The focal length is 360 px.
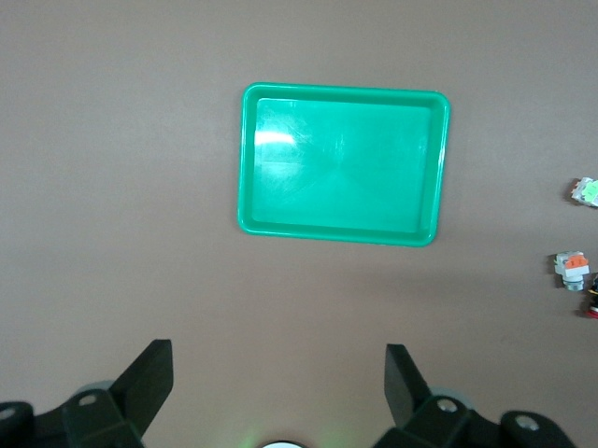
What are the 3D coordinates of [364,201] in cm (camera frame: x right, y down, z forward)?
(10.9, -4.7, 62.8)

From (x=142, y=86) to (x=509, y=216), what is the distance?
2.202 ft

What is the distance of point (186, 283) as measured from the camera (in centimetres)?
66.9

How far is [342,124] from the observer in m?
0.611

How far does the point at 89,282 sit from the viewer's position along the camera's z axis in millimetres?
679

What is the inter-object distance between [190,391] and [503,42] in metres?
0.833

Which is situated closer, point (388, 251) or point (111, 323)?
point (388, 251)

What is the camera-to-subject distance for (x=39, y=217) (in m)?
0.665

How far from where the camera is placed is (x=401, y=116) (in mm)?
603

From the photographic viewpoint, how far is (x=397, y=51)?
590mm

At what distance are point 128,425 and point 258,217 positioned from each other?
56.1 cm

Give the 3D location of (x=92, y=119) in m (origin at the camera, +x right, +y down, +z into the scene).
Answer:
(-0.369, -0.191, 0.634)

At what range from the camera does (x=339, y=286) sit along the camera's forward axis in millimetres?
653

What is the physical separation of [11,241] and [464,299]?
0.844 m

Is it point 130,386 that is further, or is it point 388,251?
point 388,251

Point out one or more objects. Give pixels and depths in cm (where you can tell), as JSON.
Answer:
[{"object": "green-faced button", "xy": [587, 191]}, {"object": "dark switch", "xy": [592, 301]}, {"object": "green tray", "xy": [345, 163], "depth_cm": 62.0}, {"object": "brown table", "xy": [121, 188], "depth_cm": 64.9}, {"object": "orange-faced button", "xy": [571, 270], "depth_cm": 59.9}]

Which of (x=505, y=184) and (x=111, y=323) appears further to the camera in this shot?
(x=111, y=323)

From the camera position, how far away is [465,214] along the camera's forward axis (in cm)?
62.2
